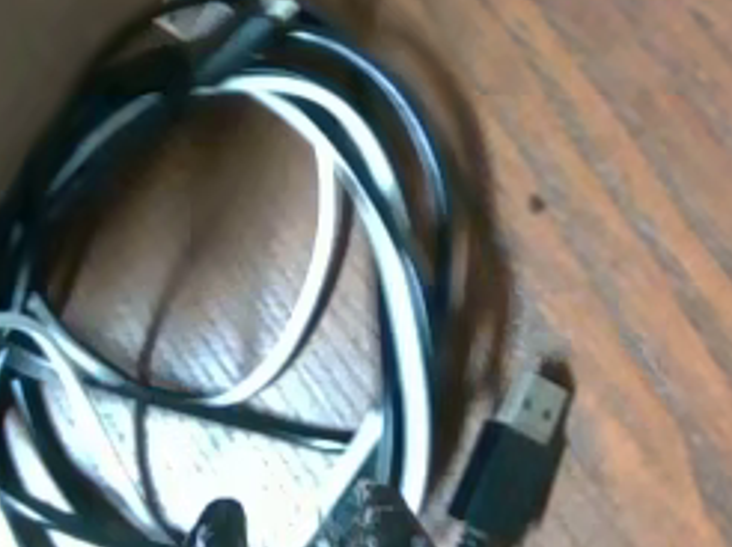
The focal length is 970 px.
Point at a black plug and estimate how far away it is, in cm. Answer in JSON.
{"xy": [501, 497], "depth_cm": 19.8}
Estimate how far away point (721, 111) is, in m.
0.197
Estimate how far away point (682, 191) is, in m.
0.197
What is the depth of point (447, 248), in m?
0.210
